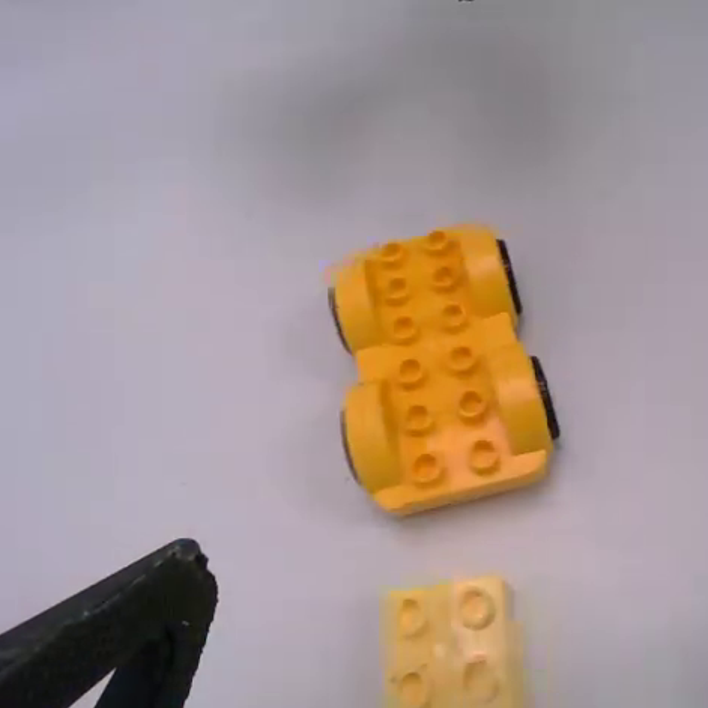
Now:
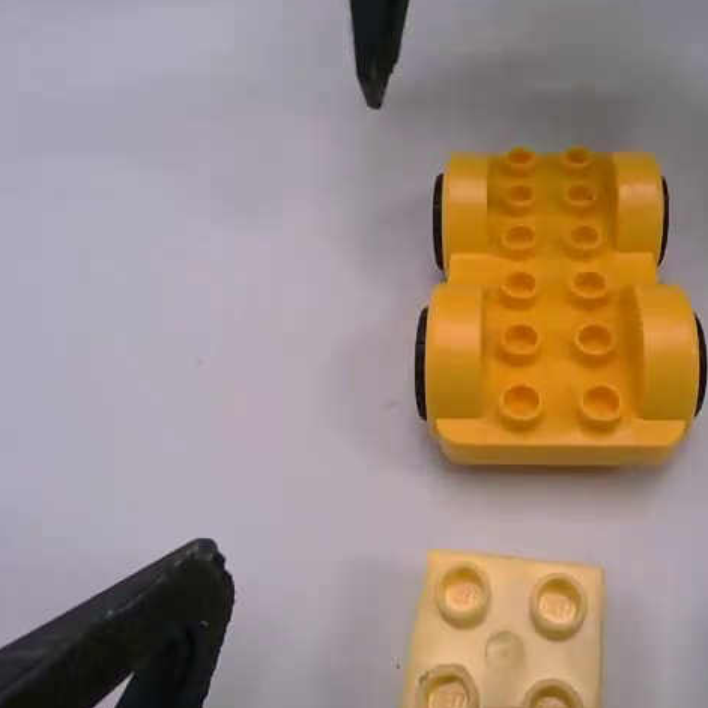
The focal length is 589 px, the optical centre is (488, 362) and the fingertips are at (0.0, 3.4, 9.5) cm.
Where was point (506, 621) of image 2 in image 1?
[442, 628]
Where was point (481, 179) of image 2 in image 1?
[362, 284]
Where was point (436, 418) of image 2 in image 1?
[370, 492]
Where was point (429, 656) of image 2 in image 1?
[395, 665]
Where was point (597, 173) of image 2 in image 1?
[453, 252]
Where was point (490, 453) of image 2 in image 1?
[414, 507]
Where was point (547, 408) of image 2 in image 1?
[446, 465]
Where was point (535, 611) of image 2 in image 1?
[459, 616]
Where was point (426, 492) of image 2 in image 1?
[378, 542]
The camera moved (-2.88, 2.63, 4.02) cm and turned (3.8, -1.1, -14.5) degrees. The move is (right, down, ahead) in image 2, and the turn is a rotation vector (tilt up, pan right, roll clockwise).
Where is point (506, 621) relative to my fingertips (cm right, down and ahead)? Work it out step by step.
Match in image 1: (442, 628)
Lens distortion: small
With the camera's turn undone = (442, 628) rotated by (-3.8, 1.1, 14.5) degrees = (380, 656)
Disparity in x = 380 - 506 = -126 px
Pixels from centre = 380 - 488 = -108 px
Depth = (focal length * move right - pixels from centre * move ahead) / disparity = (589 * (-2.88) - (-108) * 4.02) / (-126) = (-1696.32 - (-434.16)) / (-126) = -1262.16 / (-126) = 10.0 cm
Right of the camera = (x - centre x) * depth / focal length = (506 - 488) * 10.0 / 589 = 0.3 cm
Down from the camera = (y - centre y) * depth / focal length = (621 - 362) * 10.0 / 589 = 4.4 cm
From the fingertips = (right, down, depth) - fingertips = (0.3, 4.4, 10.0) - (0.0, 3.4, 9.5) = (0.3, 1.0, 0.5) cm
If I closed now, would that point be between the fingertips? maybe
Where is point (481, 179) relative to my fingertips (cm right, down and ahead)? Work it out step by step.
Match in image 1: (362, 284)
Lens distortion: small
With the camera's turn undone = (362, 284) rotated by (-3.8, 1.1, 14.5) degrees = (393, 296)
Disparity in y = 296 - 179 = 117 px
Pixels from centre = 296 - 362 = -66 px
Depth = (focal length * move down - pixels from centre * move ahead) / disparity = (589 * 2.63 - (-66) * 4.02) / 117 = (1549.07 - (-265.32)) / 117 = 1814.39 / 117 = 15.5 cm
Right of the camera = (x - centre x) * depth / focal length = (481 - 488) * 15.5 / 589 = -0.2 cm
Down from the camera = (y - centre y) * depth / focal length = (179 - 362) * 15.5 / 589 = -4.8 cm
From the fingertips = (right, down, depth) - fingertips = (-0.2, -4.8, 15.5) - (0.0, 3.4, 9.5) = (-0.2, -8.2, 6.0) cm
If I closed now, would that point be between the fingertips? no
